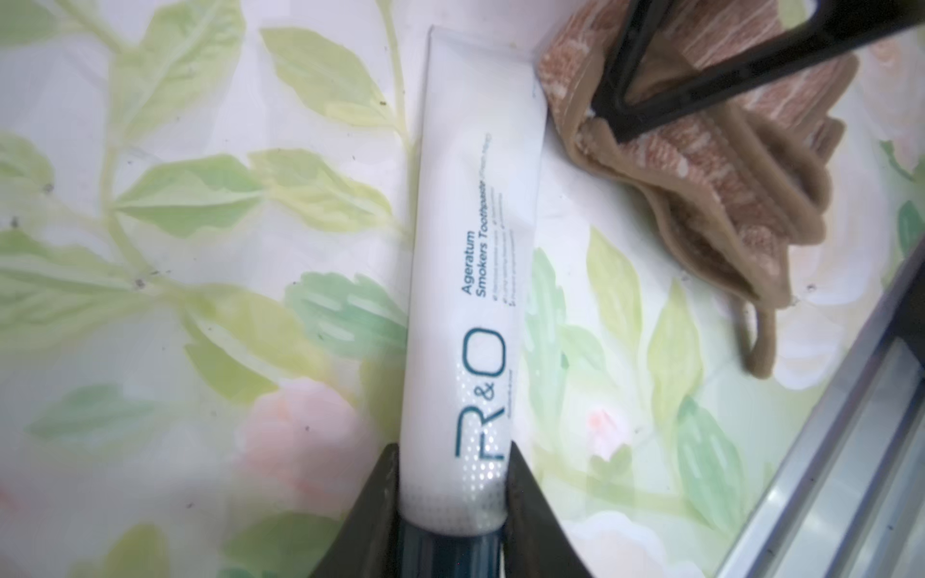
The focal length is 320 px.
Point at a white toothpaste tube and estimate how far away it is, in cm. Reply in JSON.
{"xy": [483, 101], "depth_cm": 11.1}
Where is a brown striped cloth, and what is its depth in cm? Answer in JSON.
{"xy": [727, 171], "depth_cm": 11.0}
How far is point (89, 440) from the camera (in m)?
0.079
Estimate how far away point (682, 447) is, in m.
0.118
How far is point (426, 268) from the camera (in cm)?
9.7
